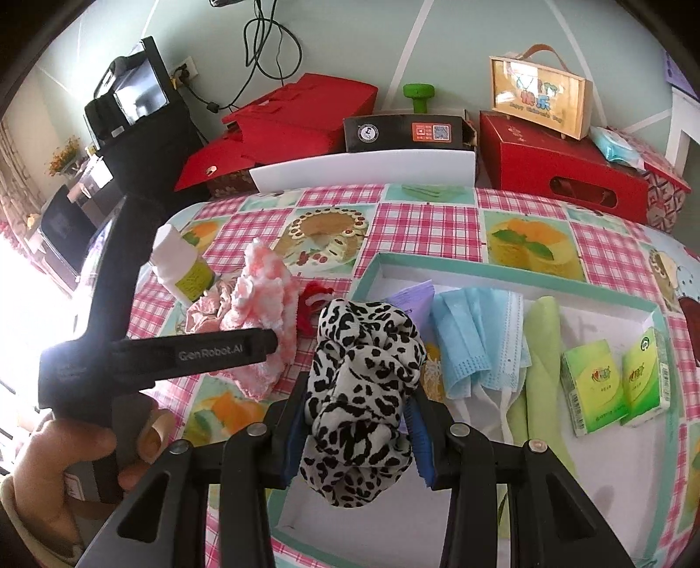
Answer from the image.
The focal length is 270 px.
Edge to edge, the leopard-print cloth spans 37 mm.
